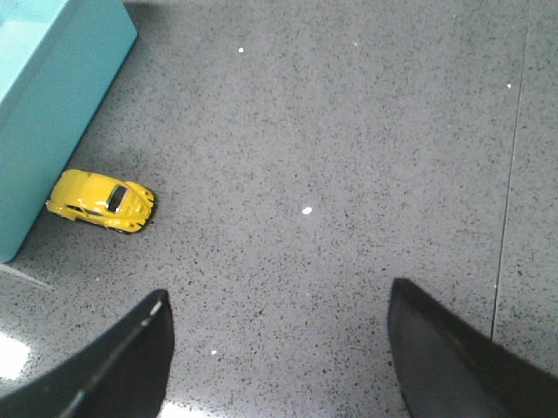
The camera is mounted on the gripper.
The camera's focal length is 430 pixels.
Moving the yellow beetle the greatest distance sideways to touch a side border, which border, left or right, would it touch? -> Right.
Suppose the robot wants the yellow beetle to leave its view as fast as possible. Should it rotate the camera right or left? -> Right.
